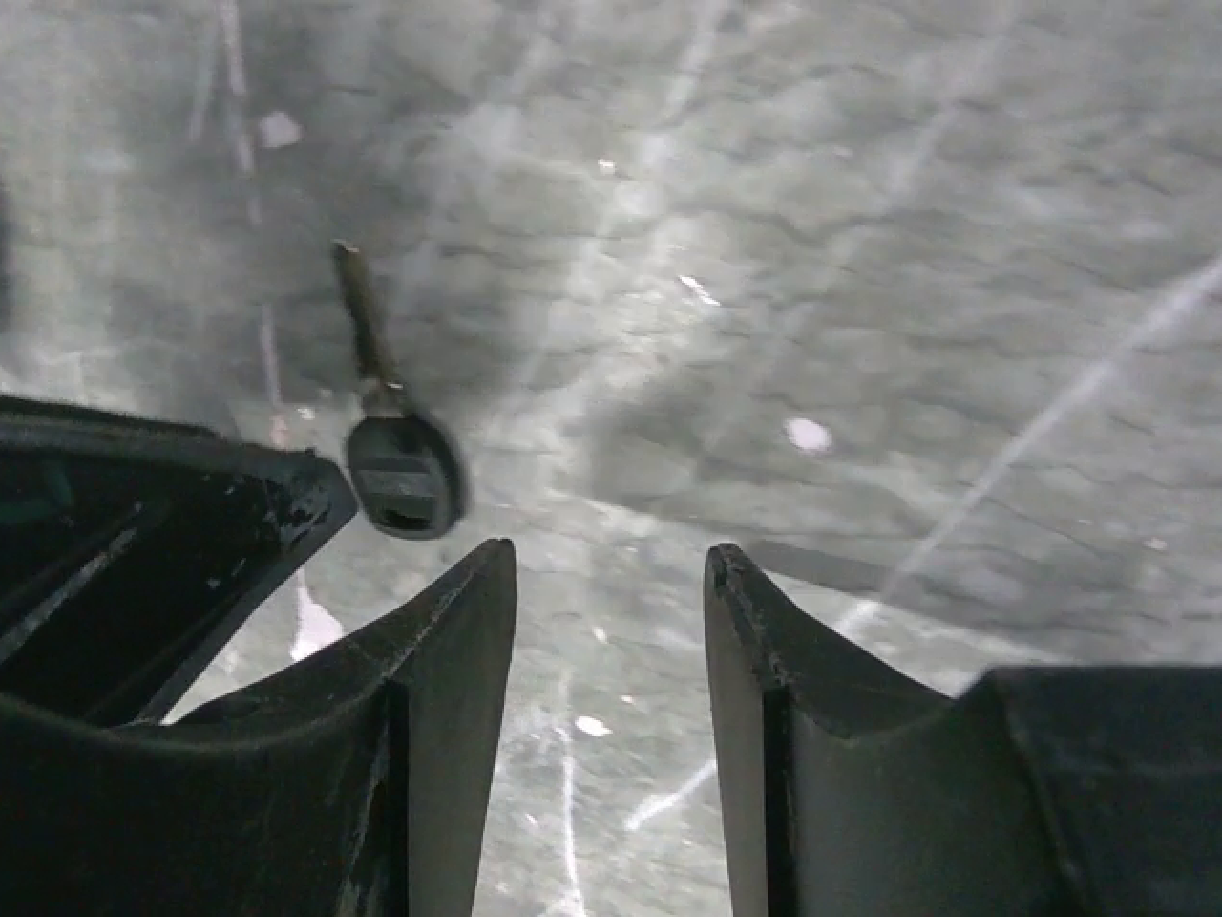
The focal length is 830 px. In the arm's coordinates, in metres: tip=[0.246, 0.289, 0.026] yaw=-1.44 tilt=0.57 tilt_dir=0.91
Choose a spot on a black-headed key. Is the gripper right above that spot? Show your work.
Black-headed key: pixel (405, 469)
Going straight down, the gripper lands at: (645, 519)
Error right in the picture ~ -0.052 m
Error up in the picture ~ 0.003 m
Picture right, in the arm's axes = (cos(yaw), sin(yaw)) = (cos(-1.44), sin(-1.44)) = (0.130, -0.991)
Picture up, in the arm's axes = (-sin(yaw), cos(yaw)) = (0.991, 0.130)
Move = error right * picture right + error up * picture up = -0.052 * (0.130, -0.991) + 0.003 * (0.991, 0.130) = (-0.004, 0.052) m
Target = tip + move = (0.246, 0.289) + (-0.004, 0.052) = (0.242, 0.341) m
Length of the move = sqrt((-0.004)**2 + 0.052**2) = 0.052 m
Lined up (within 0.02 m)? 0.052 >= 0.02, so no
